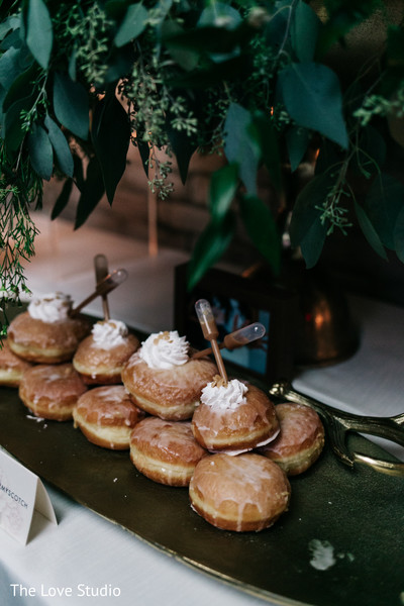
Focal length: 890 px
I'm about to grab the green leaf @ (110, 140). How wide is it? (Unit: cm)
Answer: 3.1
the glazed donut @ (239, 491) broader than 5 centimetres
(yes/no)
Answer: yes
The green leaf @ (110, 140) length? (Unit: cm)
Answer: 9.8
